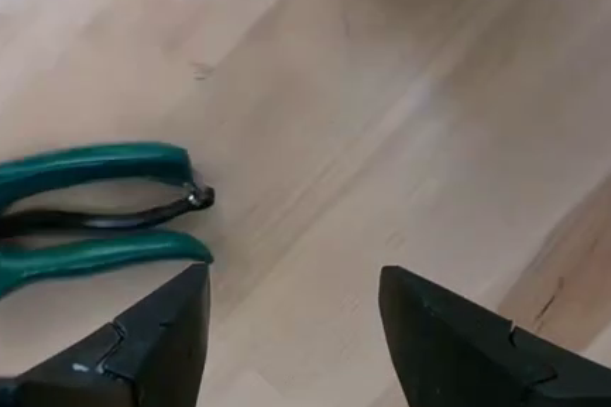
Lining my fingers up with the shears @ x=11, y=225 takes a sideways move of 100 mm left.
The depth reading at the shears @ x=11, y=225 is 169 mm.
